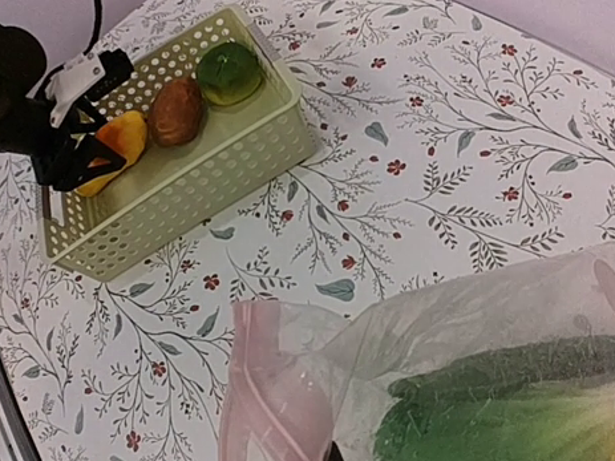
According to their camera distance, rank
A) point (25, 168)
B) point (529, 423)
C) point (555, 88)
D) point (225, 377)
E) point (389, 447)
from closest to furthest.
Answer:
point (529, 423) → point (389, 447) → point (225, 377) → point (555, 88) → point (25, 168)

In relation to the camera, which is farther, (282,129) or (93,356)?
(93,356)

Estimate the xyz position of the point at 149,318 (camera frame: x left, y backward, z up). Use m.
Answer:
(0.153, -0.417, -0.085)

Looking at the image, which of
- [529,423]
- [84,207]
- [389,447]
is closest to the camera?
[529,423]

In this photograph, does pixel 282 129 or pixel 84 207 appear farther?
pixel 84 207

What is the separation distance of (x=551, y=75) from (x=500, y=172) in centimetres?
13.7

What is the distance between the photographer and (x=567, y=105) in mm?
381

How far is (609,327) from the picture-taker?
27.5 centimetres

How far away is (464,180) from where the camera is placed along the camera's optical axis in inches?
15.03

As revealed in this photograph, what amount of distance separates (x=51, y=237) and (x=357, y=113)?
33.7 centimetres

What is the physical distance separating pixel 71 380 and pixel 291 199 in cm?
29.8

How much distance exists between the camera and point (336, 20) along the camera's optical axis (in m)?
0.529

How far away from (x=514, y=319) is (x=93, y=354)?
1.293 feet

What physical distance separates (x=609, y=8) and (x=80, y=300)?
634 millimetres

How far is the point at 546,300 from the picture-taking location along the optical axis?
311 mm

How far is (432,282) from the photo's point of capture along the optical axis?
35.1cm

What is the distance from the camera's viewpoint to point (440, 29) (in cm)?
47.0

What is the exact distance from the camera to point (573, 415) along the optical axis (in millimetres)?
243

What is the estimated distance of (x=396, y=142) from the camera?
421mm

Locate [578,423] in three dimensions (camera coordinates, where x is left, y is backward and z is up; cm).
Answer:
(-17.5, -23.8, -12.5)

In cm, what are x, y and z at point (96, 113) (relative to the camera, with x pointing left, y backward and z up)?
(24.0, -46.6, 13.2)

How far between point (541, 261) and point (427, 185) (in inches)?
4.74

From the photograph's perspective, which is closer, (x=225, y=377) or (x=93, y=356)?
(x=225, y=377)
